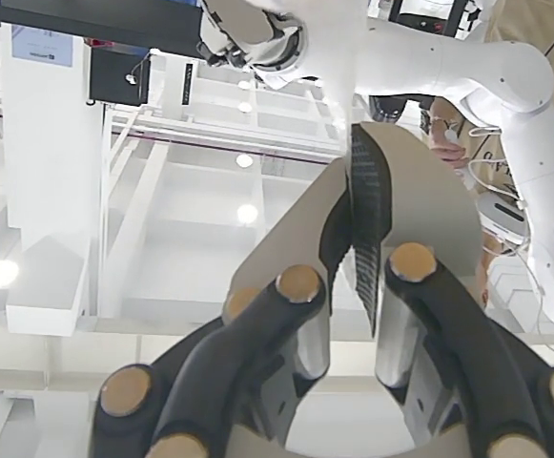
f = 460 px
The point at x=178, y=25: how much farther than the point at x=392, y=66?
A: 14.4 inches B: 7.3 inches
A
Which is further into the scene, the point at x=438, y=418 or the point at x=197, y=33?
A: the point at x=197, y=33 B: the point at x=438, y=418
A
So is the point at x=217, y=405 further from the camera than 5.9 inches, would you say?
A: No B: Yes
A
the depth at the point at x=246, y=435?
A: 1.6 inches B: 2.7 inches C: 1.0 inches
B
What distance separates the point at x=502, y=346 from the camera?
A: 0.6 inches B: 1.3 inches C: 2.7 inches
C
